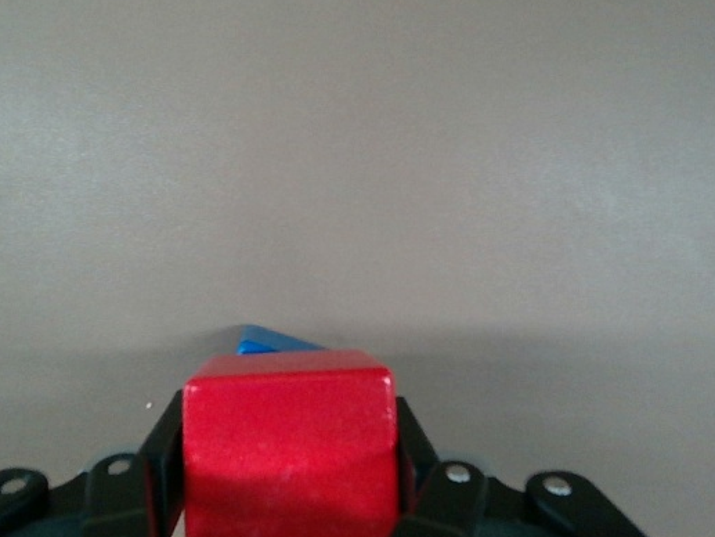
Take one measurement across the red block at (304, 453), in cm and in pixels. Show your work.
Actual size ≈ 5.0 cm
Opposite edges: (183, 453), (394, 453)
Size in the image = 394 − 183 = 211 px
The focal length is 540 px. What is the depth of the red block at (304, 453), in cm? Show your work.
Distance = focal length × actual size ÷ size in the image = 540 × 5.0 ÷ 211 = 12.8 cm
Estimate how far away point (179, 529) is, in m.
0.219
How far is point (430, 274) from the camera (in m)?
0.239
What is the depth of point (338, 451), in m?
0.125
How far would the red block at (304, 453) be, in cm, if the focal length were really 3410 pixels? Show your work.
Distance = focal length × actual size ÷ size in the image = 3410 × 5.0 ÷ 211 = 80.8 cm
